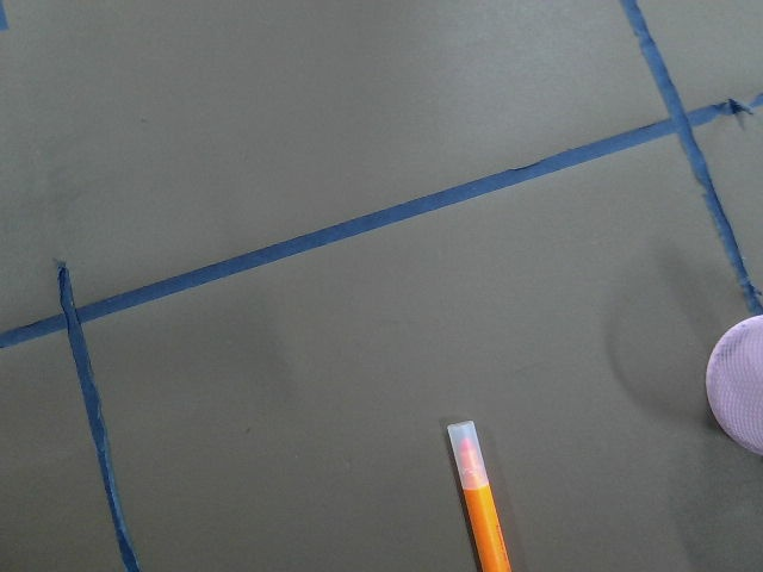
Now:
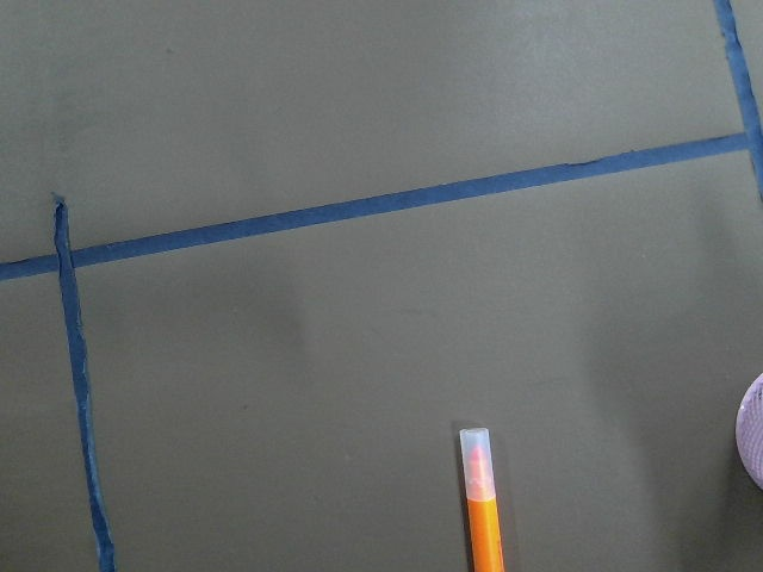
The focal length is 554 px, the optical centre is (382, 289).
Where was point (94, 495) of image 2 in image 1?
[120, 529]
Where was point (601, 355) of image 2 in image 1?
[568, 339]
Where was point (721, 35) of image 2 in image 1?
[634, 34]
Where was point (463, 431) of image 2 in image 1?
[450, 426]
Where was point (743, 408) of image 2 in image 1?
[710, 370]
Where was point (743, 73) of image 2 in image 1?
[660, 65]
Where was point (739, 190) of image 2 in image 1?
[673, 170]
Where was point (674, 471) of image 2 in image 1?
[653, 438]
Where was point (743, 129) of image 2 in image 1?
[668, 115]
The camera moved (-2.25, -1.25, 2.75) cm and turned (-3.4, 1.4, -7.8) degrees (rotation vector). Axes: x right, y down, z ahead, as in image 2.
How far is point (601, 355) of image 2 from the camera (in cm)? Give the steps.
Same point in image 1: (568, 339)
Lens distortion: small
Without the rotation = (568, 339) rotated by (3.4, -1.4, 7.8) degrees = (546, 329)
Parallax in x = 546 - 601 = -55 px
Pixels from centre = 546 - 382 = 164 px
Depth = (focal length × move right - pixels from centre × move ahead) / parallax = (554 × (-2.25) - 164 × 2.75) / (-55) = (-1246.5 - 451) / (-55) = -1697.5 / (-55) = 30.9 cm
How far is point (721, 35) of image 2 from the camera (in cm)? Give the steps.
Same point in image 1: (634, 34)
Lens distortion: small
Without the rotation = (634, 34) rotated by (3.4, -1.4, 7.8) degrees = (659, 33)
Parallax in x = 659 - 721 = -62 px
Pixels from centre = 659 - 382 = 277 px
Depth = (focal length × move right - pixels from centre × move ahead) / parallax = (554 × (-2.25) - 277 × 2.75) / (-62) = (-1246.5 - 761.75) / (-62) = -2008.25 / (-62) = 32.4 cm
